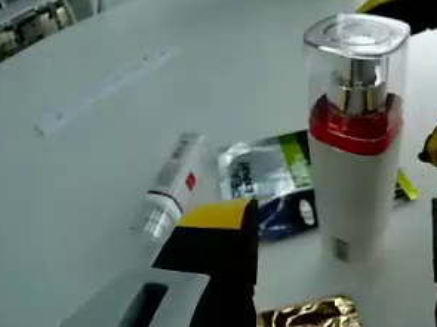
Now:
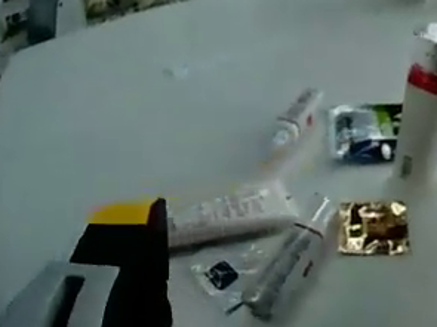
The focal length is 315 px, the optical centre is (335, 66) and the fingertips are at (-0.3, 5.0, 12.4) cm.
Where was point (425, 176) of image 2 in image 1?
[372, 245]
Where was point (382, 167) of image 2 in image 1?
[306, 242]
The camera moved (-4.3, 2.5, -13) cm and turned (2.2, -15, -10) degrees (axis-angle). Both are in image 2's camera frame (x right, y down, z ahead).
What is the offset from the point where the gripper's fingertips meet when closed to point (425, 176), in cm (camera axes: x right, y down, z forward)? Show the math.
In image 1: (372, 245)
Lens distortion: too large to triangulate
Estimated depth ≈ 29.3 cm
Right of the camera ≈ 9.1 cm
Down from the camera ≈ 11.0 cm
Offset = (right, down, depth) - fingertips = (9.1, 11.0, 29.3) - (-0.3, 5.0, 12.4) = (9.4, 6.0, 16.9) cm
Between the fingers? no
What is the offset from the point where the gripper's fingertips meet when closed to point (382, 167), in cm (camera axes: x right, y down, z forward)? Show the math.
In image 1: (306, 242)
Lens distortion: too large to triangulate
Estimated depth ≈ 33.6 cm
Right of the camera ≈ 5.3 cm
Down from the camera ≈ 11.3 cm
Offset = (right, down, depth) - fingertips = (5.3, 11.3, 33.6) - (-0.3, 5.0, 12.4) = (5.6, 6.3, 21.2) cm
Between the fingers? no
